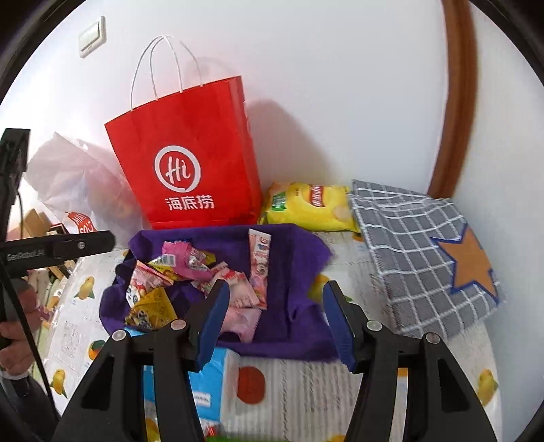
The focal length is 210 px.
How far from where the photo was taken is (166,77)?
281 mm

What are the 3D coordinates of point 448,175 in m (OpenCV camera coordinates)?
(0.434, -0.141, 0.381)

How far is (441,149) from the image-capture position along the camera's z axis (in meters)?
0.367

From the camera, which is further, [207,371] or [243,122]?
[243,122]

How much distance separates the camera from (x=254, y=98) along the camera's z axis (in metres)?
0.333

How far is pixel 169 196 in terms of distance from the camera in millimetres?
329

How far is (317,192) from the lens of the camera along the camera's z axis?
0.397 meters

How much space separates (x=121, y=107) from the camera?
11.94 inches

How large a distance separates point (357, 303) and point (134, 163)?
0.417 meters

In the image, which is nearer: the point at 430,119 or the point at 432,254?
the point at 432,254

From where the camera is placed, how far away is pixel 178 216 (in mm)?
362

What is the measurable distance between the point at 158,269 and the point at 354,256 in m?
0.323

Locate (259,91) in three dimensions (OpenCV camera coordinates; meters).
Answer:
(-0.032, -0.258, 0.324)

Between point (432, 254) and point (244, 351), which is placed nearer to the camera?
point (244, 351)

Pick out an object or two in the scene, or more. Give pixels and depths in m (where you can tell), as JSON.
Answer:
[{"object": "long pink stick pack", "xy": [260, 269], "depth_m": 0.306}, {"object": "purple cloth", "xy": [296, 252], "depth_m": 0.323}, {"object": "orange star", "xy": [469, 261]}, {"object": "yellow chip bag", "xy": [306, 204], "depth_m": 0.380}, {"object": "red paper bag", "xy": [190, 160], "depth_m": 0.281}]

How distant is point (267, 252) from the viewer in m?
0.326

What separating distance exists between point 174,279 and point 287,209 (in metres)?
0.227

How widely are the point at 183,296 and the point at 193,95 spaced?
296 millimetres
